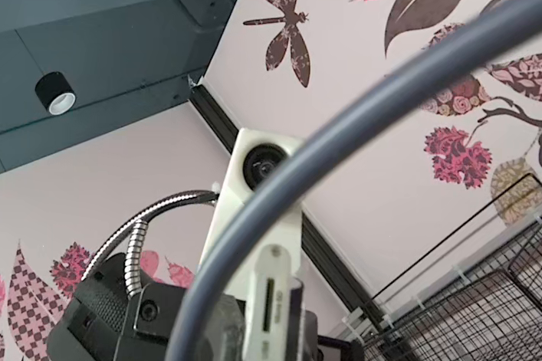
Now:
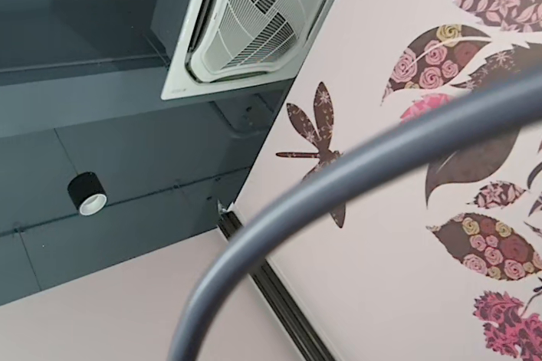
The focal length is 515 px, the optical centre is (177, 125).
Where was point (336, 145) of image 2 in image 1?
[302, 7]
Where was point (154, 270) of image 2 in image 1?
[130, 142]
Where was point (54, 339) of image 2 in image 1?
[39, 205]
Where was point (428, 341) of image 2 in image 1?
[384, 181]
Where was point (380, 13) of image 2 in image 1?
out of view
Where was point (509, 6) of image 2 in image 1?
out of view
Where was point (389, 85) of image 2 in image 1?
out of view
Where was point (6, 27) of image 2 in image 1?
out of view
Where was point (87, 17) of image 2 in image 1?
out of view
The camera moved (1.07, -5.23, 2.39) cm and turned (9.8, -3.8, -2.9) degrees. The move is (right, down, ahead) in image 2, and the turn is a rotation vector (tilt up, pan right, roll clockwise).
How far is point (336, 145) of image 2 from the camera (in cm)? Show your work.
Same point in image 1: (302, 7)
Lens distortion: small, but non-square pixels can throw off triangulation
Depth by eye ≈ 79.0 cm
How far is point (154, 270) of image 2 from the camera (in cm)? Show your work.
Same point in image 1: (130, 142)
Lens distortion: small, but non-square pixels can throw off triangulation
Depth by eye ≈ 91.0 cm
